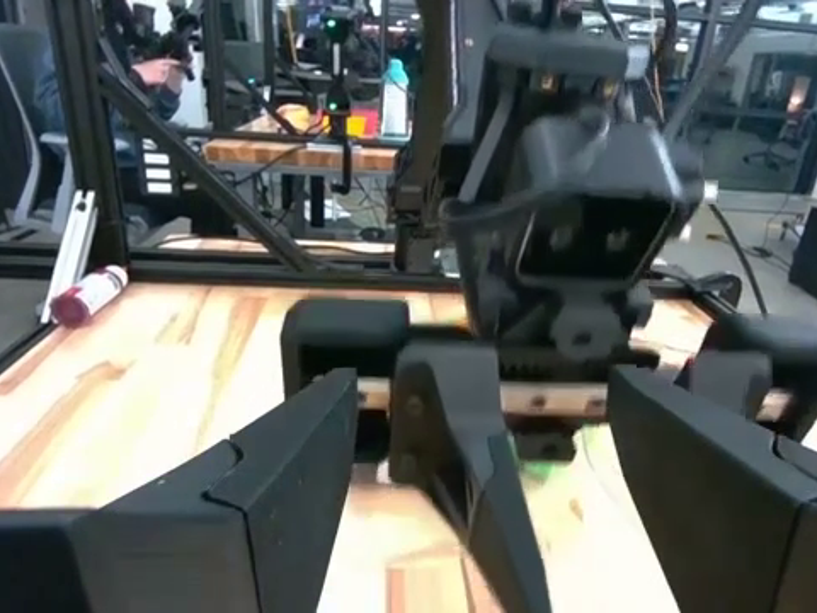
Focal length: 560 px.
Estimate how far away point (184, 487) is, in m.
0.062
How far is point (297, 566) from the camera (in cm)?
7.4
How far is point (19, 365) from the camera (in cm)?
47.3
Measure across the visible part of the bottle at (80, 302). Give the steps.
Real size ≈ 9.1 cm
Edges: (56, 321), (125, 271)
Apparent size = sqrt((125 - 56)^2 + (321 - 271)^2) = 85 px
